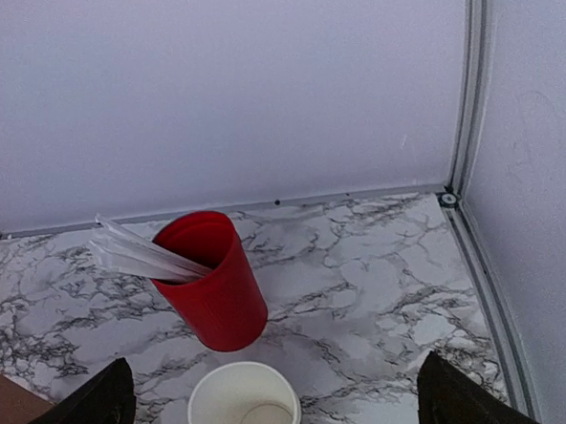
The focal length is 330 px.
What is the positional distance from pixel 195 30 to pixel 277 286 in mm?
389

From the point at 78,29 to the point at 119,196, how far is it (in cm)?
34.6

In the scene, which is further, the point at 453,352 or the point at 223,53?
the point at 223,53

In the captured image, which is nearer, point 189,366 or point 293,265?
point 189,366

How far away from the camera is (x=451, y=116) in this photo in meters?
0.490

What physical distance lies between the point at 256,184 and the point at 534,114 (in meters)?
0.466

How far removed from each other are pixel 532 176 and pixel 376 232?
252mm

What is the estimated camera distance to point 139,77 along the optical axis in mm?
461

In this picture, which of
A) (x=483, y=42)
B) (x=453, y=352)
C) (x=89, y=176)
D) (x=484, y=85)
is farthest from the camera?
(x=89, y=176)

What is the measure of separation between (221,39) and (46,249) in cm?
59.4

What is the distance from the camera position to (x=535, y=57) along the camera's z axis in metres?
0.279

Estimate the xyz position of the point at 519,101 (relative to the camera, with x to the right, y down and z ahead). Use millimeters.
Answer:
(309, -144, 338)

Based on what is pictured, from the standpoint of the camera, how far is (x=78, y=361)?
40.2 centimetres

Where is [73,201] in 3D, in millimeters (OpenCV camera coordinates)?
(-472, -24, 640)

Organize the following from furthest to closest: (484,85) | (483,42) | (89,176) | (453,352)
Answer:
(89,176)
(484,85)
(483,42)
(453,352)

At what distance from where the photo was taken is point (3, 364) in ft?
1.312

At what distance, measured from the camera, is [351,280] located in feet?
1.468

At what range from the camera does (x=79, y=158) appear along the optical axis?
0.562 meters

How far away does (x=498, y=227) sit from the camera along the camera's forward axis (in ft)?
1.437

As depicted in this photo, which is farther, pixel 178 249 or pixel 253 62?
pixel 253 62

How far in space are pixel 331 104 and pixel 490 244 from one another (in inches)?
13.63

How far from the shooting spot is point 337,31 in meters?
0.414

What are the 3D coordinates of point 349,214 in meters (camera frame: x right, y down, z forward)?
(0.111, 0.004, 0.544)
